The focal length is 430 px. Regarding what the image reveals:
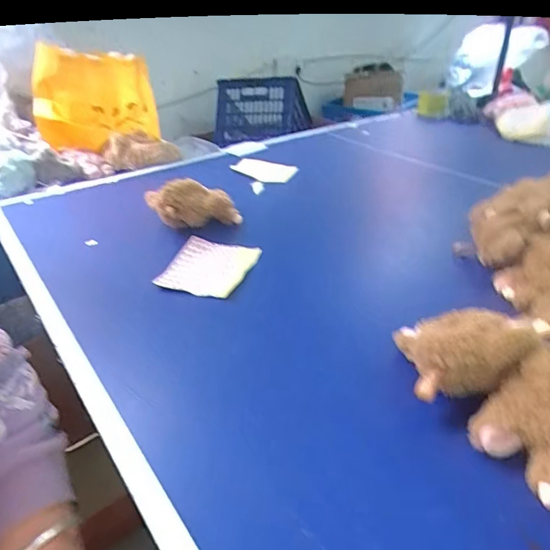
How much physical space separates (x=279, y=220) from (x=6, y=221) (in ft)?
1.453

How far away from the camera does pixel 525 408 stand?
0.321 m

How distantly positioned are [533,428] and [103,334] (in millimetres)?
438

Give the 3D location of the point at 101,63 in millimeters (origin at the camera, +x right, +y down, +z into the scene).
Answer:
(-306, -373, 757)

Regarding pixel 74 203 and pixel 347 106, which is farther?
pixel 347 106

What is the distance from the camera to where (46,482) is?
0.330m

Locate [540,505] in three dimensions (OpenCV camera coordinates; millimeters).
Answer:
(179, 155, 290)

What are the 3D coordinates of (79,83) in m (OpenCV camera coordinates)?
(-0.360, -0.353, 0.790)

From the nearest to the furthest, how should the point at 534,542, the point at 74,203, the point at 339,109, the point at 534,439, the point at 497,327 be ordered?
1. the point at 534,542
2. the point at 534,439
3. the point at 497,327
4. the point at 74,203
5. the point at 339,109

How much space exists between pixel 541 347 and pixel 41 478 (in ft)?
1.290

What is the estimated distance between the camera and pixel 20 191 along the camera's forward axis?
0.763 metres

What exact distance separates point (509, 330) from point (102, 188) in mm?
648

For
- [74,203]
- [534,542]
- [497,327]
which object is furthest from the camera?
[74,203]

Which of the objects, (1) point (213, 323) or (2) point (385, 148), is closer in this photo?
(1) point (213, 323)

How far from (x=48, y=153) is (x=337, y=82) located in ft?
4.845

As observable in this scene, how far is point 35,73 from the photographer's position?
829 millimetres

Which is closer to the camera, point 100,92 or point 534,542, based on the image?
point 534,542

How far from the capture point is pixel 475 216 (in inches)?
22.46

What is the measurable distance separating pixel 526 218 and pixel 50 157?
2.585ft

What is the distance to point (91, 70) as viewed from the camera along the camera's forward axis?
30.35 inches

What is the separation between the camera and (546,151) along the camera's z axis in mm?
1039

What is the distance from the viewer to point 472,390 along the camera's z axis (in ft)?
1.144

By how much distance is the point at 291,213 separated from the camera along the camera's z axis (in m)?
0.797
